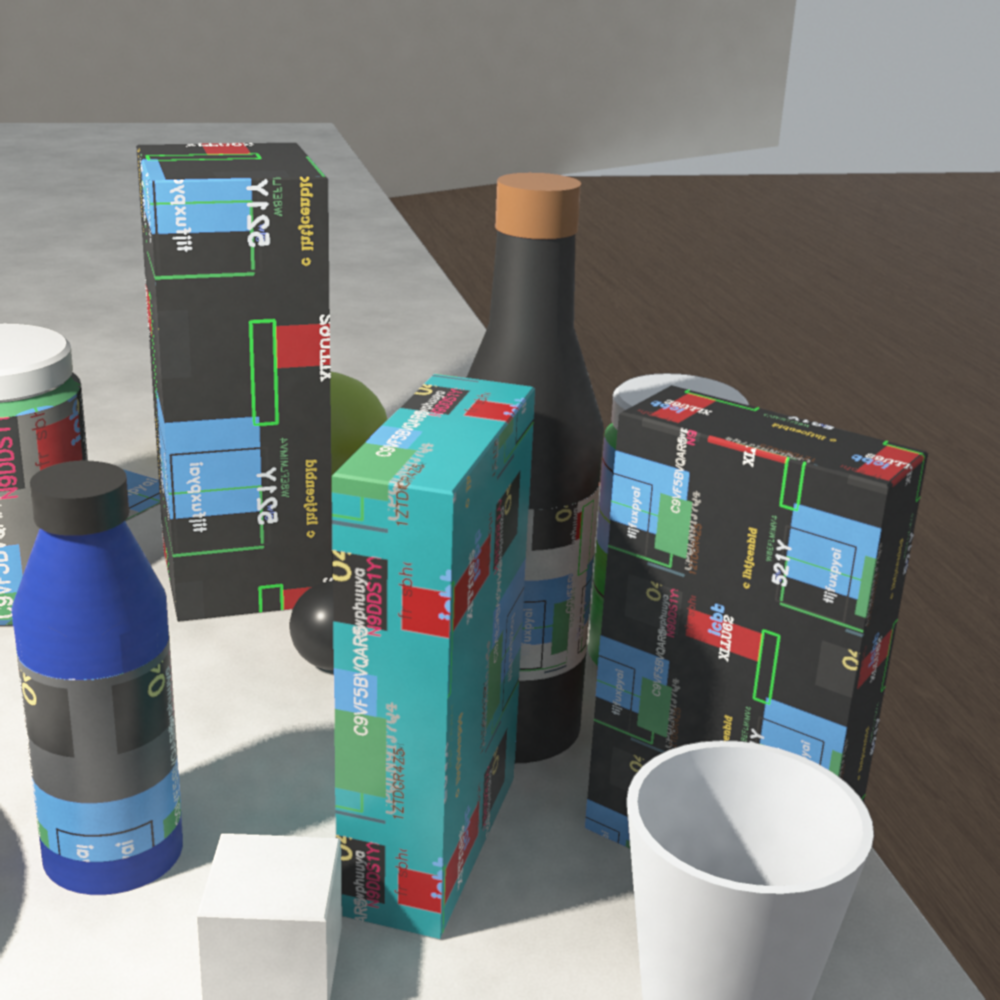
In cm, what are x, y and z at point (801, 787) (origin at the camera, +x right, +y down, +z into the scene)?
(9.7, 9.2, 44.8)

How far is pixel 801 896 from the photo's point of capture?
0.39 metres

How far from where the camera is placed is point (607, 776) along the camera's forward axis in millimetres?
518

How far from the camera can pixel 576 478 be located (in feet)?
1.72

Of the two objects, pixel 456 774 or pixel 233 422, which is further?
pixel 233 422

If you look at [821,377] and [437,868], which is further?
[821,377]

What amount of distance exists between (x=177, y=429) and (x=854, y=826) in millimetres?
345

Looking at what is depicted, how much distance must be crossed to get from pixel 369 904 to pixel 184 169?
31.7 centimetres

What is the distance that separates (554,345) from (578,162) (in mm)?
4945

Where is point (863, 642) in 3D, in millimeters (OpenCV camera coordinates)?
(115, 45, 440)

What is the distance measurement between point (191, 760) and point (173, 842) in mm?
64

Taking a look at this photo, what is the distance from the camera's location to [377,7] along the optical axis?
177.50 inches

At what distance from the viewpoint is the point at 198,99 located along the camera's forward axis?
13.873ft

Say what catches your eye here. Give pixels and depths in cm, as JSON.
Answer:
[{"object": "box", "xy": [428, 644], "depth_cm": 42.9}]

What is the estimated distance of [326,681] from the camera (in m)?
0.62

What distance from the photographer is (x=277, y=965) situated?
434 millimetres

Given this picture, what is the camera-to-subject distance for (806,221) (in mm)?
4731
